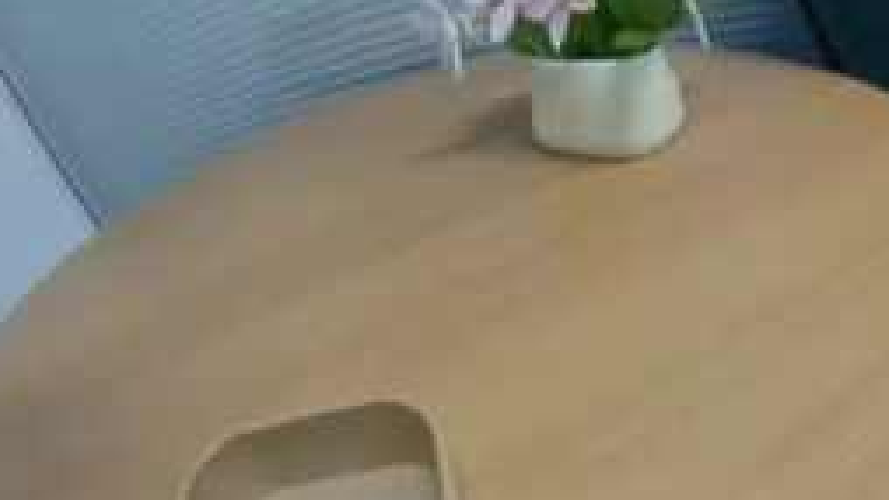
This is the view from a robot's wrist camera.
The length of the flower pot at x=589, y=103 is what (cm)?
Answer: 11.1 cm
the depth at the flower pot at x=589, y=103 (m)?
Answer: 0.360 m
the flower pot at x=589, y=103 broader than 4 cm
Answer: Yes
